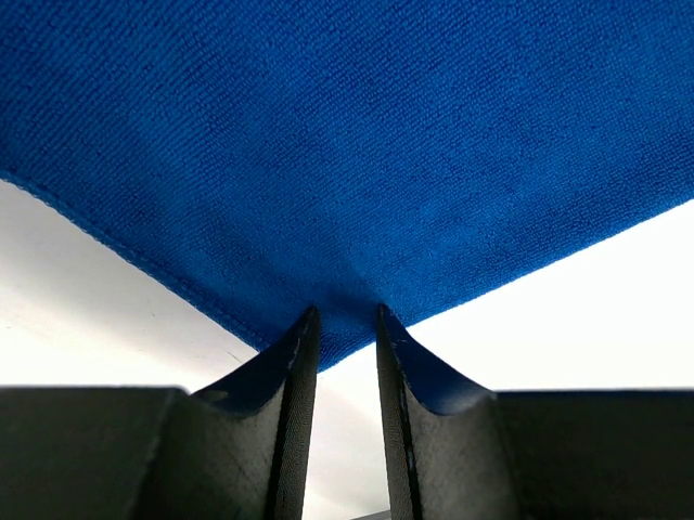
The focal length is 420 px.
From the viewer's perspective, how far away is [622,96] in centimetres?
10.1

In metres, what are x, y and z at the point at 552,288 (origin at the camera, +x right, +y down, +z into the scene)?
(0.072, 0.006, 0.150)

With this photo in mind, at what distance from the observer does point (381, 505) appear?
29.4 centimetres

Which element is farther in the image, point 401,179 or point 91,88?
point 401,179

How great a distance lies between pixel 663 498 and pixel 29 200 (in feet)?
0.480

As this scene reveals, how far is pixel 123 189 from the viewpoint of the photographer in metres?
0.108

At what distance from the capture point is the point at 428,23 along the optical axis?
88 millimetres

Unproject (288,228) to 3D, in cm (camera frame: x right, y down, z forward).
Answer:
(-1.9, -1.3, 12.2)

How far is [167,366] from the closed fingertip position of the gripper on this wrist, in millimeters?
84

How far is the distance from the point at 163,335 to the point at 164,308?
0.66 inches

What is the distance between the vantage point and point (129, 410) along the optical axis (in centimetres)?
3.2

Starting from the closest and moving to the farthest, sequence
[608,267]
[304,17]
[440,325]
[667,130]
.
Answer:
[304,17] < [667,130] < [608,267] < [440,325]

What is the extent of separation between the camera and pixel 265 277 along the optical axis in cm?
13.5

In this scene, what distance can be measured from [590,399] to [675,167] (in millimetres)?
114

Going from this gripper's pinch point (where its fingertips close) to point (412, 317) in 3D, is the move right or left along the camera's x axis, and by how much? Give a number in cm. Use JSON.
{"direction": "right", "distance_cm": 2.3}

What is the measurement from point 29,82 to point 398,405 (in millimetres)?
104

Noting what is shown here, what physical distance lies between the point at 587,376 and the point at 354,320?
0.120m

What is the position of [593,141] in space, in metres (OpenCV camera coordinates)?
(0.064, -0.035, 0.109)

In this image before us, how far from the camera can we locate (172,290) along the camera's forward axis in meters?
0.132

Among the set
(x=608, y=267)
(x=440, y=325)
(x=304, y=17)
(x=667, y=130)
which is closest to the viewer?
(x=304, y=17)

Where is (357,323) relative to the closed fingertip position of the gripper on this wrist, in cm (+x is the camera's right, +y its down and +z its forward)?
(0.3, 0.1, 0.2)

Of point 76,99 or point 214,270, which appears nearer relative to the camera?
point 76,99

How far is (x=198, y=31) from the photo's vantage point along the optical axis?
0.279ft

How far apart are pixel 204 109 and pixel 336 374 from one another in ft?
0.403

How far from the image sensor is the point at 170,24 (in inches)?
3.29

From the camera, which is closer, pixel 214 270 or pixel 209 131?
pixel 209 131

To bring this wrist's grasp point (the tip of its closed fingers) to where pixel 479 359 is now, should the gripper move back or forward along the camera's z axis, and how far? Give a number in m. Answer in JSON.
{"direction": "forward", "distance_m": 0.030}
